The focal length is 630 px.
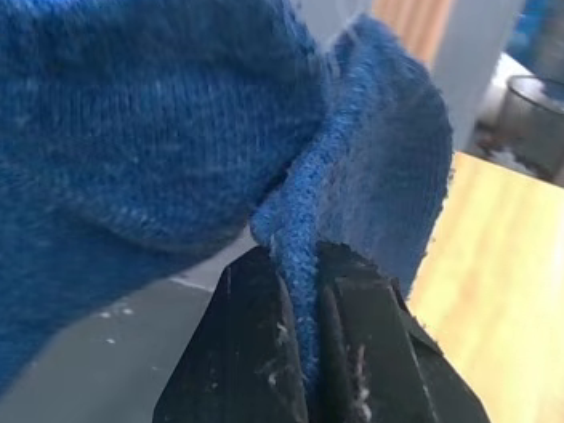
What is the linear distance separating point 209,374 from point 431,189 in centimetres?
8.8

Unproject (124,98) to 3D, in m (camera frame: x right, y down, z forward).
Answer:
(-0.021, -0.015, 0.083)

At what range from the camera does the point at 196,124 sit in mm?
86

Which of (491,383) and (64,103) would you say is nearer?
(64,103)

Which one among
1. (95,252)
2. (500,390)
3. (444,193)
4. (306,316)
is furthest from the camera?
(500,390)

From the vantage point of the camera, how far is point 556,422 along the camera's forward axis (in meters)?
0.314

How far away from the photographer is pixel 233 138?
8.8 centimetres

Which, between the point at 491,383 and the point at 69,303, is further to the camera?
the point at 491,383

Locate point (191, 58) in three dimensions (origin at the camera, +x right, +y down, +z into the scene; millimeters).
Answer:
(-12, -20, 81)

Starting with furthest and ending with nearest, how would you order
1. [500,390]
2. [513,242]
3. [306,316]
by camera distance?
[513,242] → [500,390] → [306,316]

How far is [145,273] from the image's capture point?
0.113 meters

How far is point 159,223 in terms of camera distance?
94mm

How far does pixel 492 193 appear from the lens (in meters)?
0.488

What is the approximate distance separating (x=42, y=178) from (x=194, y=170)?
0.88 inches

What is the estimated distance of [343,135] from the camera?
0.092 meters

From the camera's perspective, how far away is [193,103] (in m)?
0.084

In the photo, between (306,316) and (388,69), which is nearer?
(306,316)

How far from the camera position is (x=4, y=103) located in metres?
0.082

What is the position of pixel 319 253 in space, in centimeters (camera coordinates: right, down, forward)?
(0.5, 0.6, 8.2)

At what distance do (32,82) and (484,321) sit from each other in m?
0.332

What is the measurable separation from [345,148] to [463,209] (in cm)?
39.0
